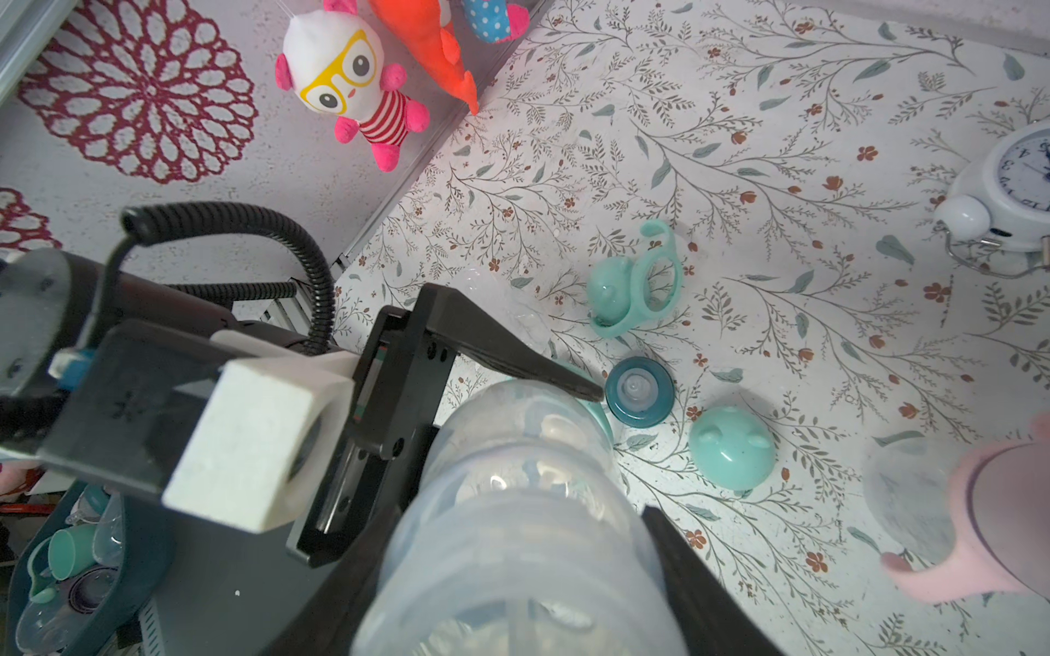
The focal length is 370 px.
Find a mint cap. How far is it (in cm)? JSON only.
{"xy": [731, 449], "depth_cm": 29.9}
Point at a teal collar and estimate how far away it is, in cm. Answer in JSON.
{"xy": [640, 391], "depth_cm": 36.4}
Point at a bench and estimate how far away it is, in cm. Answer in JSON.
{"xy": [795, 141], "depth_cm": 39.8}
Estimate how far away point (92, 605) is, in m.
0.569
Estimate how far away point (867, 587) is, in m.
0.285
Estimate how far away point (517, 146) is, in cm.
55.2
